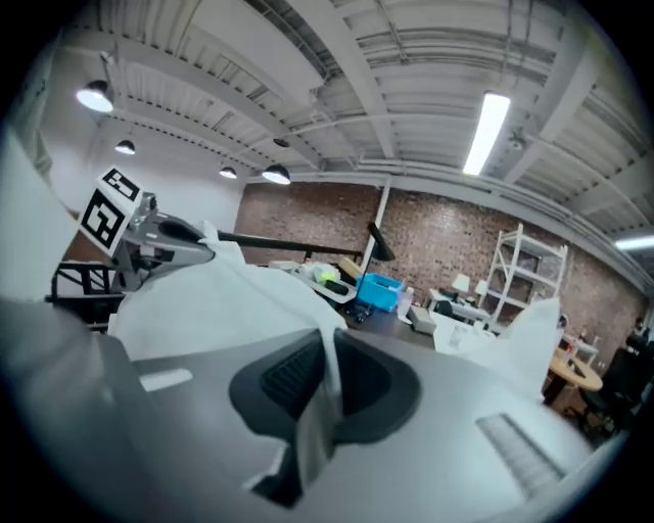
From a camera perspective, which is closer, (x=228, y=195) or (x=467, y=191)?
(x=467, y=191)

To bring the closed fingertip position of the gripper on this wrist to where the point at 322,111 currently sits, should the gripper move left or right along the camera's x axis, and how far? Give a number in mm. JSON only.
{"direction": "left", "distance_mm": 86}

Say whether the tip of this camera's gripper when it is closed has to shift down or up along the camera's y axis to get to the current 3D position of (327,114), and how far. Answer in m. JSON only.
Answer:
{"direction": "up", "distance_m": 2.022}

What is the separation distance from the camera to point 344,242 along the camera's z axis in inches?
126.44

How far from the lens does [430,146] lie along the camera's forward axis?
6.158 ft

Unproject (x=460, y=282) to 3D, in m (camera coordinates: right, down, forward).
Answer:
(1.585, 0.339, 1.519)

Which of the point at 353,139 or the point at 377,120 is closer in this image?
the point at 377,120

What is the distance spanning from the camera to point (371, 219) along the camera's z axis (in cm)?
294.0

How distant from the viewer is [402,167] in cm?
226.4

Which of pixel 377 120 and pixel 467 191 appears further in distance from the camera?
pixel 467 191

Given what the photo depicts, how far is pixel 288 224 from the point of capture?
411.6 centimetres

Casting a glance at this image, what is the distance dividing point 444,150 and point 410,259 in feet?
6.271

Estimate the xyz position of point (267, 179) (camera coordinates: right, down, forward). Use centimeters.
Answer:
(-213.8, -259.4, 478.4)

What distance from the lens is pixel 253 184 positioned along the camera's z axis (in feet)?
17.608

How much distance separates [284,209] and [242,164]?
10.642 feet

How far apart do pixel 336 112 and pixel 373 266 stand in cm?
266.3

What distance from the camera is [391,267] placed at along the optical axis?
267.1 cm

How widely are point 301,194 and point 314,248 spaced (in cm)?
279.0

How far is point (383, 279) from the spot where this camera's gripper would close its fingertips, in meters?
1.316

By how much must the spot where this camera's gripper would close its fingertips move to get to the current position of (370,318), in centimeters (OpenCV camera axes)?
(23.3, 29.7, 68.9)

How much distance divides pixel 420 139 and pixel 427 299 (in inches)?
100.79

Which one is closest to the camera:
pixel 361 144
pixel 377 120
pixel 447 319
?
pixel 447 319

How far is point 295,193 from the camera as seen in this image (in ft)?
13.344

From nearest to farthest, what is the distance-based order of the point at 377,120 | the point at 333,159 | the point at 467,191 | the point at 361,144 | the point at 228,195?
the point at 377,120 → the point at 467,191 → the point at 361,144 → the point at 333,159 → the point at 228,195

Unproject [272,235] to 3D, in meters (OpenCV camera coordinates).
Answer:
(-1.722, -0.579, 4.471)

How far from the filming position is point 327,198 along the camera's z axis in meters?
3.502

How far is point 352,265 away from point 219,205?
614.3 cm
